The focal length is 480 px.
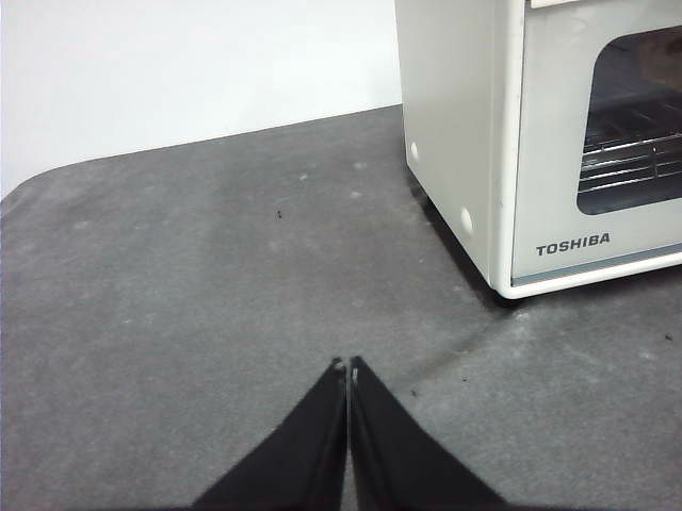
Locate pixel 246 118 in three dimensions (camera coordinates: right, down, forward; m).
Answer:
(-0.142, -0.192, 0.675)

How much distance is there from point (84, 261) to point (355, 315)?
271 millimetres

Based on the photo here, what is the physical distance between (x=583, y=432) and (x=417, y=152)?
0.813ft

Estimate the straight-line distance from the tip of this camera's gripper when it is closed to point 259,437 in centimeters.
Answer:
15.1

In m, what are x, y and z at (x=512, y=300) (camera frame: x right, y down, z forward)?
(0.105, 0.029, 0.311)

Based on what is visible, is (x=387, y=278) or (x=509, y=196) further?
(x=387, y=278)

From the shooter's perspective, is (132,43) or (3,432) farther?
(132,43)

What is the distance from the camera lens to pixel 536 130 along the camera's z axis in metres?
0.224

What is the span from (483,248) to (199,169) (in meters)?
0.423

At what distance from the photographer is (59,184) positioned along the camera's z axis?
2.040ft

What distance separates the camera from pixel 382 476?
2.81 inches

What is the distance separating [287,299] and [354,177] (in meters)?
0.205

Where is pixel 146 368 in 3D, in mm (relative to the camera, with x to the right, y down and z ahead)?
(-128, 72, 308)

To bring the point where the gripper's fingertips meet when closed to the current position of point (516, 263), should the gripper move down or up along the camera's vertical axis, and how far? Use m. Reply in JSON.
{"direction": "up", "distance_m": 0.026}

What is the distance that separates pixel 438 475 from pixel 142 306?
341mm

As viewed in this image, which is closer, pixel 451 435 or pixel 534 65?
pixel 534 65

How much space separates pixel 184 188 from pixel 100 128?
0.674 ft

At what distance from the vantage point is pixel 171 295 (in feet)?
1.226

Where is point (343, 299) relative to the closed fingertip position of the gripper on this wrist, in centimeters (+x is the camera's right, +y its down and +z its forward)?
(-0.5, 0.1, 21.6)

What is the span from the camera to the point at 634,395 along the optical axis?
0.240m

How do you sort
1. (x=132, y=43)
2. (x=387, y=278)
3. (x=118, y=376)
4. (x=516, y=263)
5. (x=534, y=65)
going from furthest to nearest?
(x=132, y=43), (x=387, y=278), (x=118, y=376), (x=516, y=263), (x=534, y=65)

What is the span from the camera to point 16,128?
0.639 meters

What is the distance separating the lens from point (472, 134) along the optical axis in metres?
0.259

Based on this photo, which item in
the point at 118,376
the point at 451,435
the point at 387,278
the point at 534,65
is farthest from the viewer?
the point at 387,278

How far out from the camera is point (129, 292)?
0.385 metres

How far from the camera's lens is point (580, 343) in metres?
0.274

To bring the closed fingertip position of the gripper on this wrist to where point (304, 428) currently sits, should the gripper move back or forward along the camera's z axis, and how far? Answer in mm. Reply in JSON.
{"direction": "back", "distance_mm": 37}
